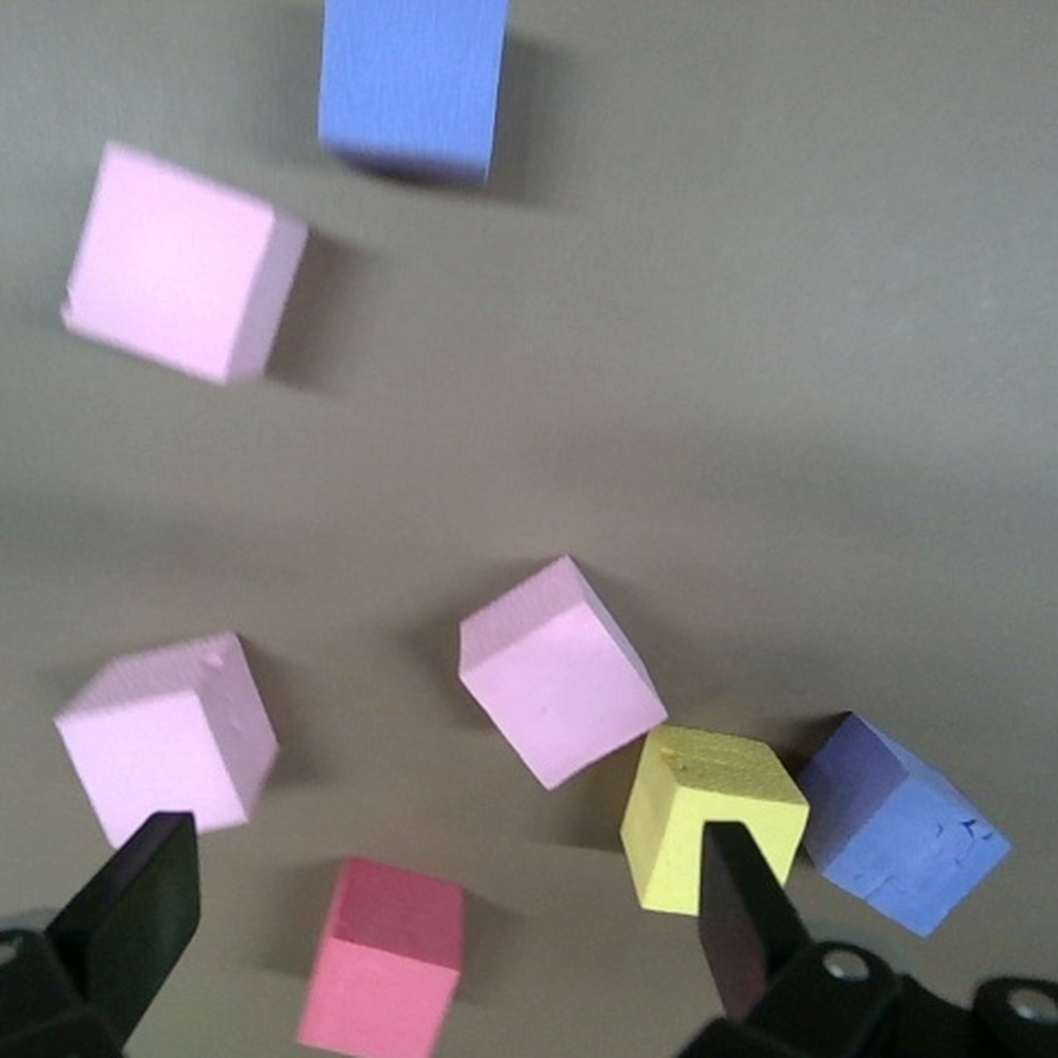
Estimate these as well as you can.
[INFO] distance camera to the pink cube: 13.5 inches
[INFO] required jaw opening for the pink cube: 3.3 inches
